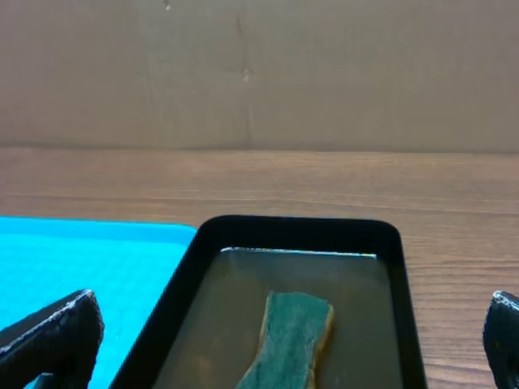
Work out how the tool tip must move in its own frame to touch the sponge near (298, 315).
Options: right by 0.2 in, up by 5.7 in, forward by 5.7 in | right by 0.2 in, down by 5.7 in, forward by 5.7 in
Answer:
right by 0.2 in, down by 5.7 in, forward by 5.7 in
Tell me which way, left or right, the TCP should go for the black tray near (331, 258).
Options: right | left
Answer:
right
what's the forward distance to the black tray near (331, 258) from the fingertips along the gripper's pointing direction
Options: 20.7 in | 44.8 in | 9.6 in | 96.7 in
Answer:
9.6 in
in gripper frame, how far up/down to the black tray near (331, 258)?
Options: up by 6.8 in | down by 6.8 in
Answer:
down by 6.8 in
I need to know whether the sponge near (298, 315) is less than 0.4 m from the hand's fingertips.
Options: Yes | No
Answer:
Yes
